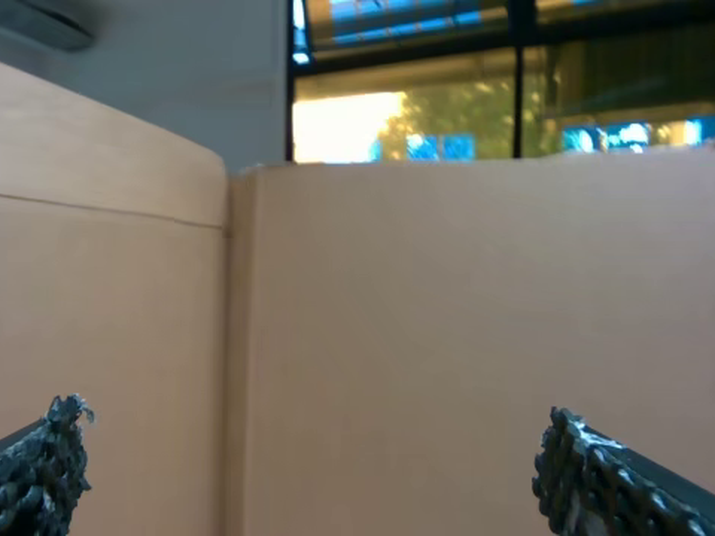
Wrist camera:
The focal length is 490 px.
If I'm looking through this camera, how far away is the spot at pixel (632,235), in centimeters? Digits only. 64.8
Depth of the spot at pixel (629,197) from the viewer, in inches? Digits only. 25.5
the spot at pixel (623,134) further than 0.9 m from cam yes
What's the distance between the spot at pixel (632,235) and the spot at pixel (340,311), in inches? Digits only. 16.7
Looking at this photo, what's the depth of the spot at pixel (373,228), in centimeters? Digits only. 77.5
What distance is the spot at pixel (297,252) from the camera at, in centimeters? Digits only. 82.5
